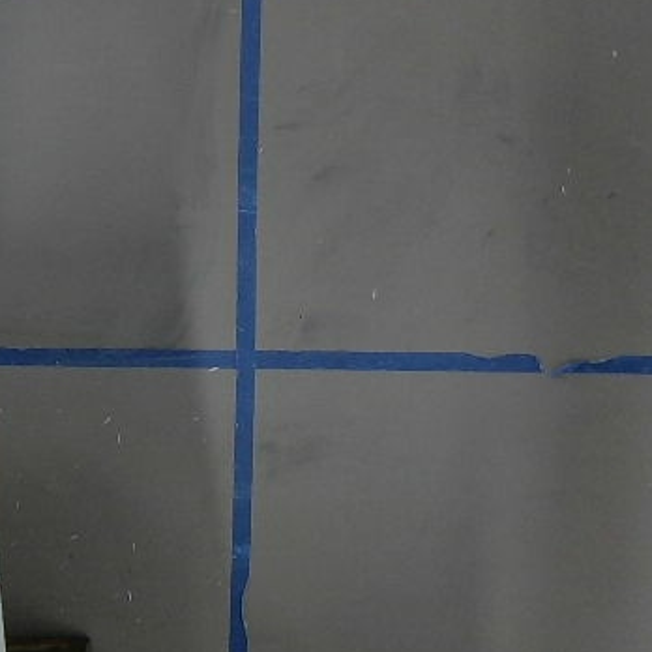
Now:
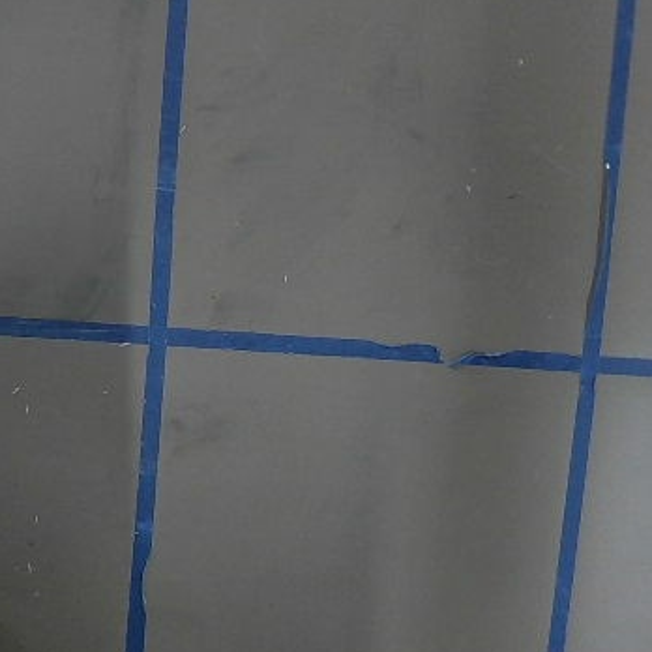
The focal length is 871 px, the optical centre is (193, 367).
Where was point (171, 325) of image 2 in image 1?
[259, 347]
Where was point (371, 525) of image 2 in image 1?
[475, 542]
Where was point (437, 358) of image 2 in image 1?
[537, 368]
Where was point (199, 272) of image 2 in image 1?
[285, 293]
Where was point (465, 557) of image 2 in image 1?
[575, 572]
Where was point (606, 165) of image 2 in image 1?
out of view
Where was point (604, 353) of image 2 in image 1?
out of view
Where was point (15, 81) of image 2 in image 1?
[92, 113]
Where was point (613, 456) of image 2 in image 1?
out of view
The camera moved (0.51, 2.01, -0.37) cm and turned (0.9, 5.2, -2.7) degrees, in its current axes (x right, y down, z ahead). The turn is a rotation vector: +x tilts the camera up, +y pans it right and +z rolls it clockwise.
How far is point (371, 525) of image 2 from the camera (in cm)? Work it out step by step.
In image 1: (475, 542)
Lens distortion: small
With the camera's turn undone = (475, 542) rotated by (-0.9, -5.2, 2.7) degrees = (382, 563)
Shift in y = 563 − 525 = 38 px
Pixels from centre = 563 − 367 = 196 px
Depth = (focal length × move down − pixels from centre × move ahead) / shift = (871 × 2.01 − 196 × (-0.37)) / 38 = (1750.71 − (-72.52)) / 38 = 1823.23 / 38 = 48.0 cm
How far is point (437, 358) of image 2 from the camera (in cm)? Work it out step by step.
In image 1: (537, 368)
Lens distortion: small
With the camera's turn undone = (537, 368) rotated by (-0.9, -5.2, 2.7) degrees = (448, 395)
Shift in y = 395 − 358 = 37 px
Pixels from centre = 395 − 367 = 28 px
Depth = (focal length × move down − pixels from centre × move ahead) / shift = (871 × 2.01 − 28 × (-0.37)) / 37 = (1750.71 − (-10.36)) / 37 = 1761.07 / 37 = 47.6 cm
